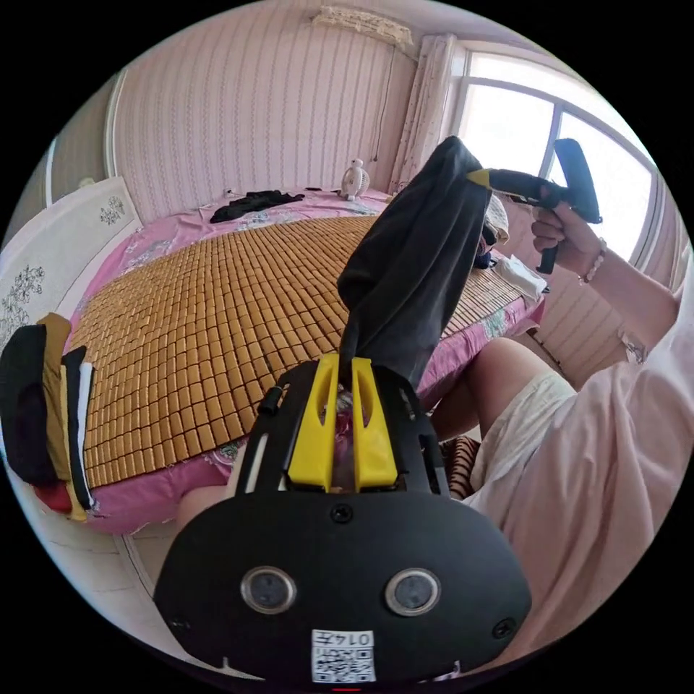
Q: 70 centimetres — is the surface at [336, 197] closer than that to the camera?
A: no
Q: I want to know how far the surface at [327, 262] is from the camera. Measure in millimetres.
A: It's about 646 millimetres away.
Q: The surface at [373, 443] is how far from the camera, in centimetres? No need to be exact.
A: The camera is 7 centimetres from the surface at [373, 443].
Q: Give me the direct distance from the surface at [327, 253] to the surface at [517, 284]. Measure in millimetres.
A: roughly 926 millimetres
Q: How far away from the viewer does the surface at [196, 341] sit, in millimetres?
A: The surface at [196, 341] sits about 380 millimetres away.
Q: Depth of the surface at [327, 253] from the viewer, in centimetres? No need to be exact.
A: 69 centimetres or so.
